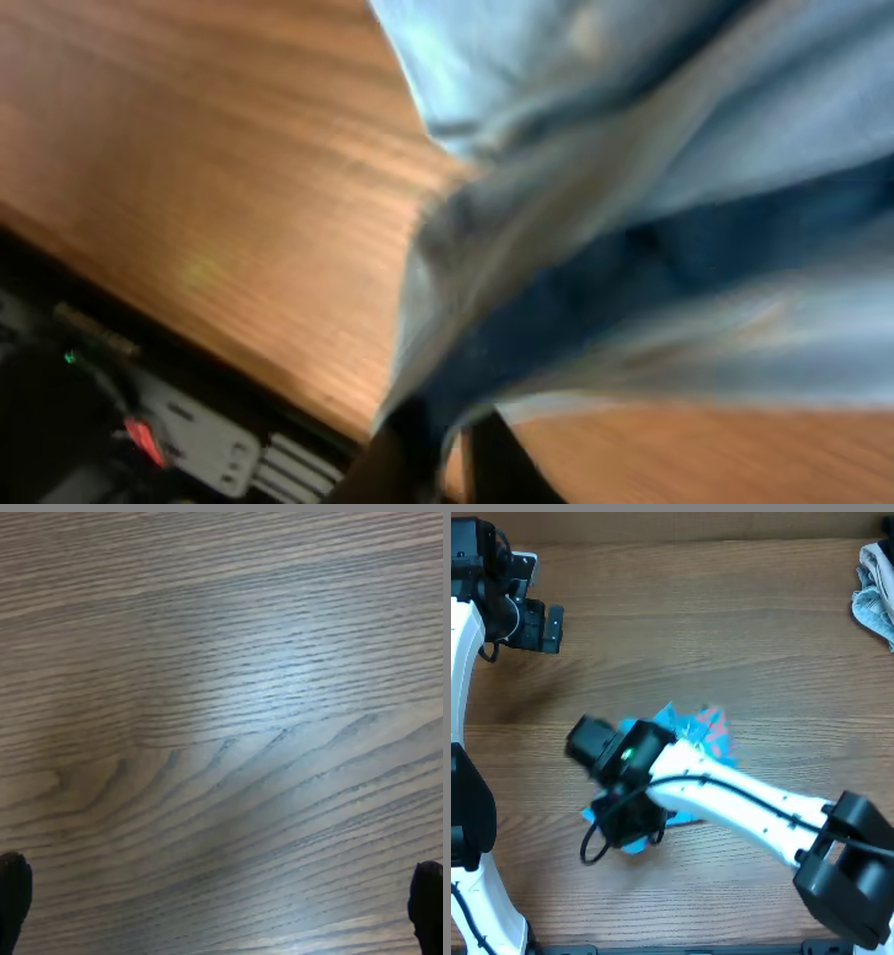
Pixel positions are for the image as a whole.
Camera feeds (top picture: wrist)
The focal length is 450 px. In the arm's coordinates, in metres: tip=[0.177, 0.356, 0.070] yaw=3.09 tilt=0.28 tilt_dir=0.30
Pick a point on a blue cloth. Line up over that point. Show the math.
Blue cloth: pixel (657, 183)
Going straight down, the gripper lands at: (499, 248)
Error right in the image ≈ 0.046 m
Error up in the image ≈ 0.027 m
Image right, in the arm's axes = (cos(yaw), sin(yaw)) = (cos(3.09), sin(3.09)) = (-0.999, 0.052)
Image up, in the arm's axes = (-sin(yaw), cos(yaw)) = (-0.052, -0.999)
Move = error right · image right + error up · image up = 0.046 · (-0.999, 0.052) + 0.027 · (-0.052, -0.999) = (-0.047, -0.025) m
Target = tip + move = (0.177, 0.356) + (-0.047, -0.025) = (0.130, 0.331) m
Distance to move = √((-0.047)² + (-0.025)²) = 0.053 m
Lined up before the move (within 0.02 m)? 0.053 ≥ 0.02, so no
